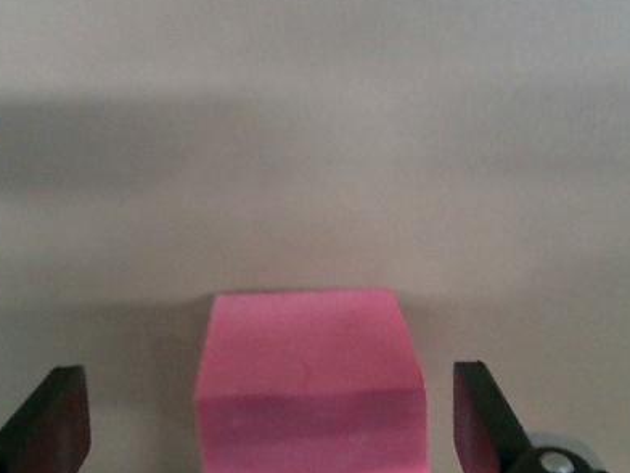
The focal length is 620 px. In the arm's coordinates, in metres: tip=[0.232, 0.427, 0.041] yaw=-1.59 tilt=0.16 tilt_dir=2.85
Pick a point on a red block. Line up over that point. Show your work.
Red block: pixel (307, 385)
Where the gripper would land: (272, 372)
Error right in the image ≈ 0.010 m
Error up in the image ≈ 0.004 m
Image right, in the arm's axes = (cos(yaw), sin(yaw)) = (cos(-1.59), sin(-1.59)) = (-0.019, -1.000)
Image up, in the arm's axes = (-sin(yaw), cos(yaw)) = (1.000, -0.019)
Move = error right × image right + error up × image up = 0.010 × (-0.019, -1.000) + 0.004 × (1.000, -0.019) = (0.004, -0.010) m
New position = tip + move = (0.232, 0.427) + (0.004, -0.010) = (0.236, 0.417) m
Length of the move = √(0.004² + (-0.010)²) = 0.011 m
Lined up before the move (within 0.02 m)? 0.011 < 0.02, so yes
